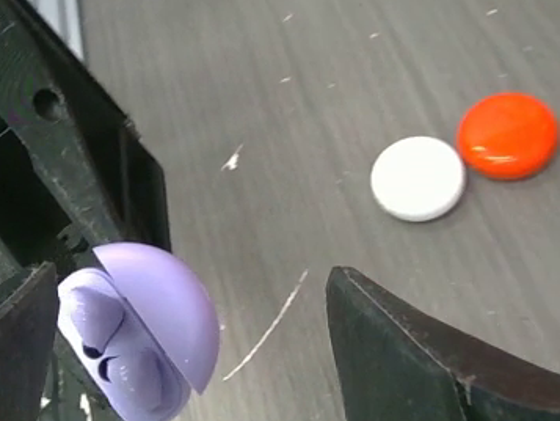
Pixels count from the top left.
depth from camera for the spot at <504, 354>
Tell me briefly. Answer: Looks like 9.4 centimeters.
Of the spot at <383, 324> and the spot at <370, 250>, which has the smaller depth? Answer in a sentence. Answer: The spot at <383, 324> is nearer the lens.
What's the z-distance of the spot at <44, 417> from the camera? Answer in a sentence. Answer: It's about 37.4 centimeters away.
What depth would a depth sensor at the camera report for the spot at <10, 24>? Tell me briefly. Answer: Roughly 15.8 centimeters from the viewpoint.
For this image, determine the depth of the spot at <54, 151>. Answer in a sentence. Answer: The spot at <54, 151> sits about 16.9 centimeters away.
